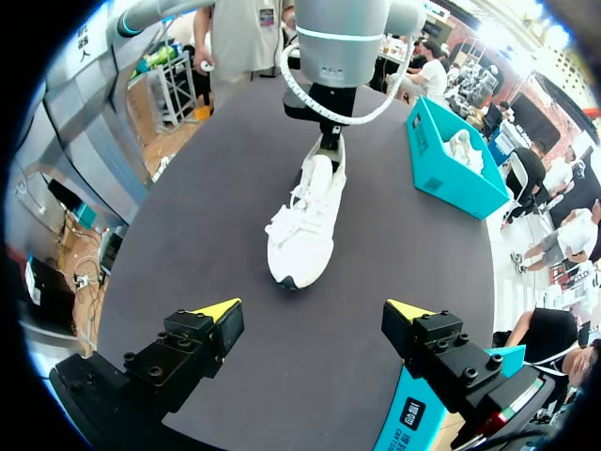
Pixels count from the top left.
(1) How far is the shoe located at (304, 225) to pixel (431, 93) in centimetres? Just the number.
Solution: 242.2
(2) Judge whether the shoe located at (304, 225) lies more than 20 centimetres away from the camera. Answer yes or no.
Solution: yes
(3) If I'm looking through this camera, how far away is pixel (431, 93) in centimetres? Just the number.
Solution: 154.9
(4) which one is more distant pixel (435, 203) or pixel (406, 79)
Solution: pixel (406, 79)
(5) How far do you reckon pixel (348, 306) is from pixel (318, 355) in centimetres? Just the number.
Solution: 10.1
